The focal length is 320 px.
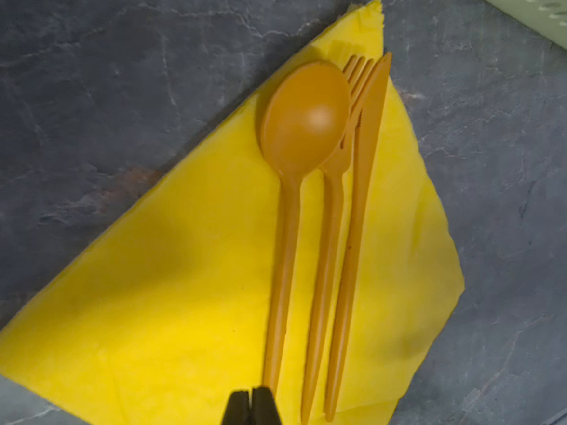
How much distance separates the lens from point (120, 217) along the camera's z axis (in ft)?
0.371

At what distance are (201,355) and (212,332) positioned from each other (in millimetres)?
11

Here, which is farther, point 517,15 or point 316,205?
point 517,15

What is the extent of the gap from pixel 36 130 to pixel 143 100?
0.036 m

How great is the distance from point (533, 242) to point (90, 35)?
1.172 ft

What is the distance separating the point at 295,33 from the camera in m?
0.143

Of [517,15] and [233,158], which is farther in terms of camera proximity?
[517,15]

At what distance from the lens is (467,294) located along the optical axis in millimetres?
267

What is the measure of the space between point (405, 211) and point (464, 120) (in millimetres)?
71

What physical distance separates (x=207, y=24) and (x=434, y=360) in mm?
259

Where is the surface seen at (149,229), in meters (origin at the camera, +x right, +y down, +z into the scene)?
(-0.051, 0.006, 0.118)

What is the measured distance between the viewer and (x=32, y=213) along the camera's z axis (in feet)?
0.320

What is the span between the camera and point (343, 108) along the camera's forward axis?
143 millimetres

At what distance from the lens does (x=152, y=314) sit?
0.405ft

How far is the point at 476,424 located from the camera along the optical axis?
32.2 centimetres

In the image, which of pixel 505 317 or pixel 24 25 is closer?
pixel 24 25

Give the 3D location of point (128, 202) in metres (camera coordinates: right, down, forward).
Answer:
(-0.058, -0.004, 0.114)

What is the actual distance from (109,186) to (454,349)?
27.5cm

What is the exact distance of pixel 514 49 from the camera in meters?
0.239

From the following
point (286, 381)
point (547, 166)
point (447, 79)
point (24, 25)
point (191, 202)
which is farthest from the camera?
point (547, 166)

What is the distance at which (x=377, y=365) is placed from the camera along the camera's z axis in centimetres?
21.0

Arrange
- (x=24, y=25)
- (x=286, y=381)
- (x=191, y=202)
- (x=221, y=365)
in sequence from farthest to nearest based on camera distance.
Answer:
(x=286, y=381) → (x=221, y=365) → (x=191, y=202) → (x=24, y=25)

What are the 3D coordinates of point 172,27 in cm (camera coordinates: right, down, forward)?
(-4.0, -6.1, 11.4)
